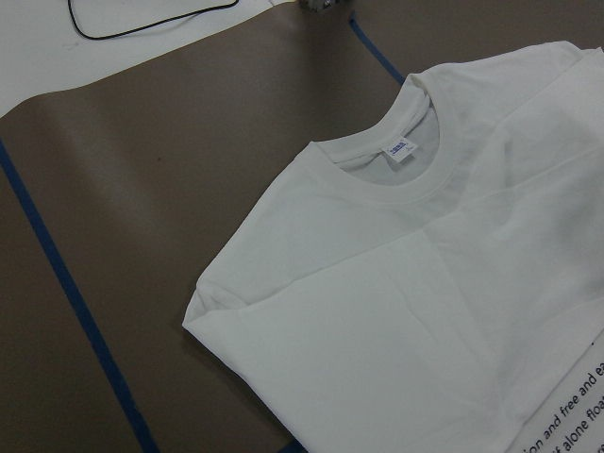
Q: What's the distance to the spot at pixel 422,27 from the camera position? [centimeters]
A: 53
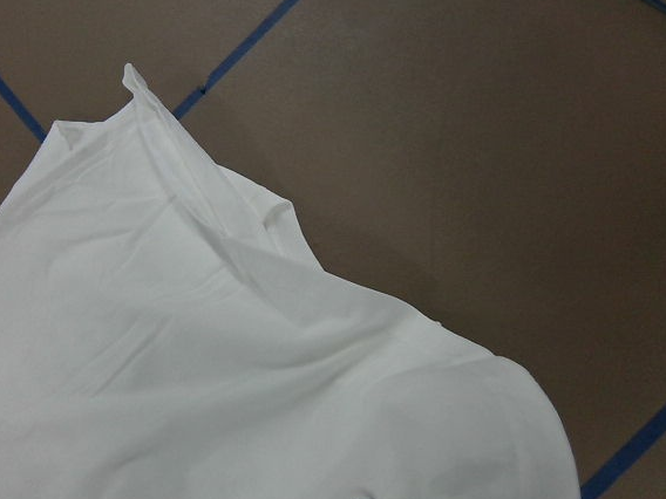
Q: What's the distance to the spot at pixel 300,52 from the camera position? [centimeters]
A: 43
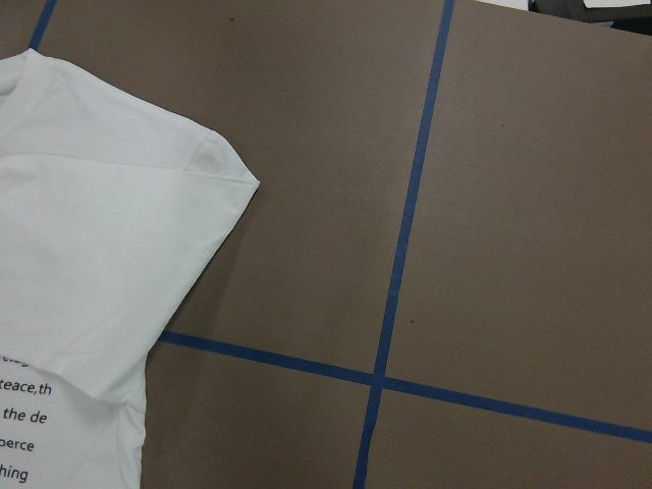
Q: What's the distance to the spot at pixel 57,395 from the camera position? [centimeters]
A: 40
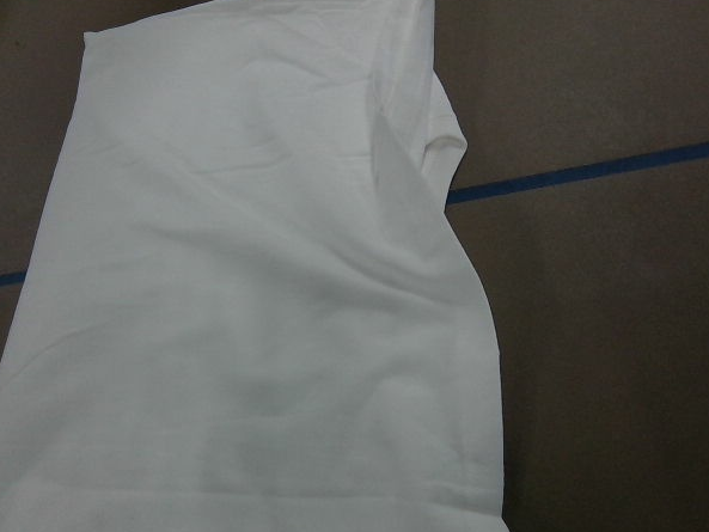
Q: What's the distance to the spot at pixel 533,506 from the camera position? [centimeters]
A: 27
